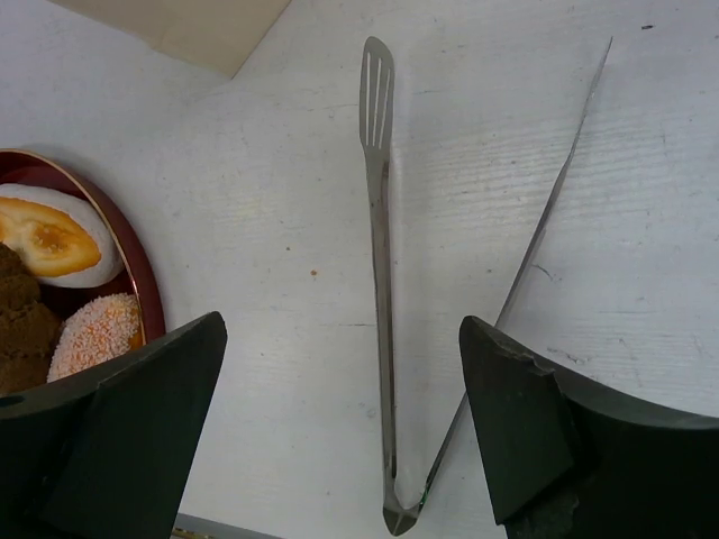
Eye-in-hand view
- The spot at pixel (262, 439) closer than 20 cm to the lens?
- no
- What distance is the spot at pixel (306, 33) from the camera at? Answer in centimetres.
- I'd say 26.9 cm.
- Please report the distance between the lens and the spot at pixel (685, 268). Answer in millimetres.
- It's 206 mm away.
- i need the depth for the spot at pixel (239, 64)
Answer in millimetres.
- The spot at pixel (239, 64) sits about 284 mm away.
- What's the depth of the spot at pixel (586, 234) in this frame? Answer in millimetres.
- It's 221 mm away.
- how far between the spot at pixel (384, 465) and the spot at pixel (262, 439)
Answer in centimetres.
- I get 9.2 cm.
